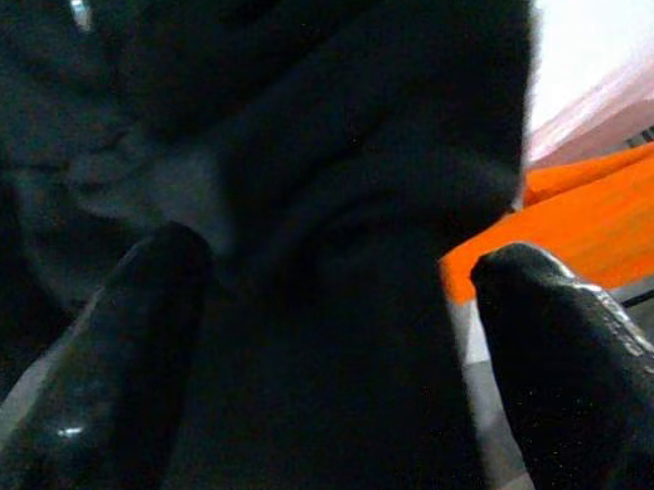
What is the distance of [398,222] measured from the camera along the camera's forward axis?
0.086 metres

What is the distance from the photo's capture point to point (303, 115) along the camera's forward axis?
0.088 metres

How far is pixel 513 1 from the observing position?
8.7 centimetres

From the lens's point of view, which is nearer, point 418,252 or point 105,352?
point 105,352

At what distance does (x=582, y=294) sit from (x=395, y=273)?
1.09 inches

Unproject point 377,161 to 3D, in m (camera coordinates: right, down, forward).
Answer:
(0.009, -0.014, 0.086)

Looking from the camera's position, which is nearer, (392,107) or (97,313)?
(97,313)

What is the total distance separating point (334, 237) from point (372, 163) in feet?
0.047

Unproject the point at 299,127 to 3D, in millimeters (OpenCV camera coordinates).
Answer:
(-5, -21, 89)

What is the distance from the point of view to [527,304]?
3.14 inches

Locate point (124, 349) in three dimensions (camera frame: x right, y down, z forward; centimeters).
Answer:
(-2.5, 1.3, 6.0)

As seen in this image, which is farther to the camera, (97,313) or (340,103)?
(340,103)

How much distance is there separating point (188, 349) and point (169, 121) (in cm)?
4.7

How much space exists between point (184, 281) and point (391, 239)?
0.034m

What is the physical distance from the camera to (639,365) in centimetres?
6.3

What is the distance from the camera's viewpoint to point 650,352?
6.6 cm

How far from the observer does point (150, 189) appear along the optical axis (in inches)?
4.38

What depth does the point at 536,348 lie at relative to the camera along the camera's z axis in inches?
2.98

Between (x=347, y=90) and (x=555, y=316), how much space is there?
0.159 feet

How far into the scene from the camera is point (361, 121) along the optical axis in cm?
8.7
